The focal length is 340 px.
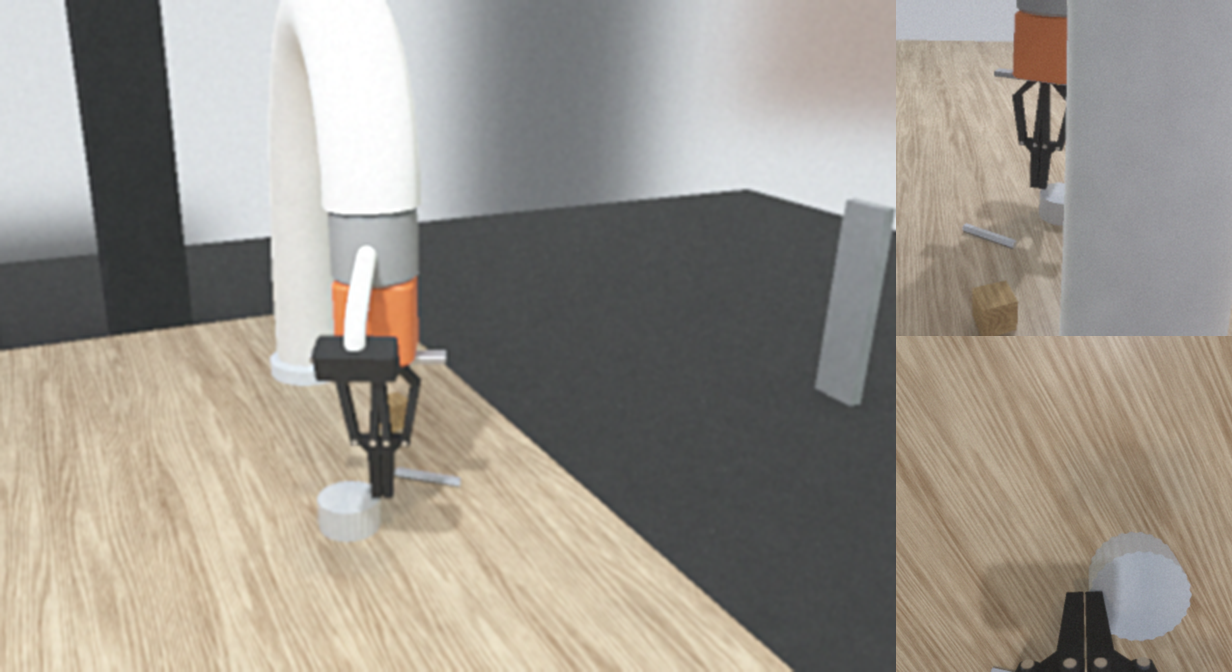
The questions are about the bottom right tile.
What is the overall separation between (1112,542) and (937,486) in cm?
10.3

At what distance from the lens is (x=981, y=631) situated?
0.217 meters

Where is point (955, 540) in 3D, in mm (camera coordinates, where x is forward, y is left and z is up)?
(200, 64, -21)

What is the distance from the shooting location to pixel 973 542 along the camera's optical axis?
20.0cm

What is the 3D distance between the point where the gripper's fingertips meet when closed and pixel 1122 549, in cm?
3.3

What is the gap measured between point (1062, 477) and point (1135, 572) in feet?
0.210

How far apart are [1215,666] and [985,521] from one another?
17.4 centimetres

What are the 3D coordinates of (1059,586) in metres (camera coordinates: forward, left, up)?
(0.205, 0.002, -0.050)

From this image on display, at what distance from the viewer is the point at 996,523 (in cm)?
19.6

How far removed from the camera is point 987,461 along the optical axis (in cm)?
18.6

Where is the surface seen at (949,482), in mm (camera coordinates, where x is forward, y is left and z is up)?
(190, 64, 12)

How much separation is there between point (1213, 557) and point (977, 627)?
0.153 m

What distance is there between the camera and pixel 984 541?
199mm

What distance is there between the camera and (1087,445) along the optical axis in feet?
0.590

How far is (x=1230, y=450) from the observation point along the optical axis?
17.6cm

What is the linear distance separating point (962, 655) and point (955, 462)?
12.7 centimetres

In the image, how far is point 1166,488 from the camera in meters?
0.184

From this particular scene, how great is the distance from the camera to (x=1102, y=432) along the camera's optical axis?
0.177m

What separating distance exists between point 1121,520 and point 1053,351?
0.316 feet
